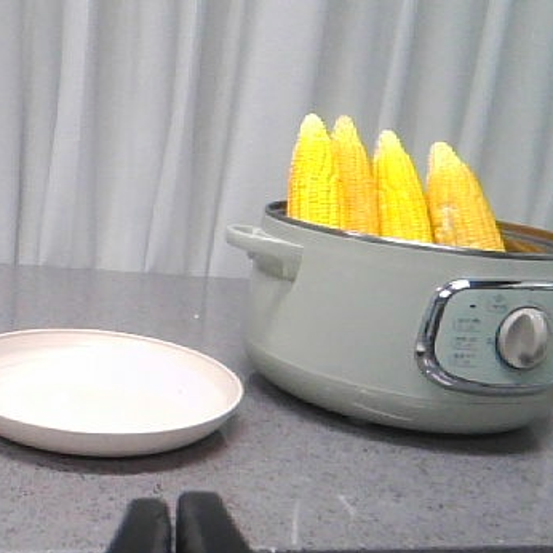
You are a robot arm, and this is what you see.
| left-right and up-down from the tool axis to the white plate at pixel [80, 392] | Left by 2.2 in, then down by 6.2 in. |
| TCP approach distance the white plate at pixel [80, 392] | 15.7 in. |
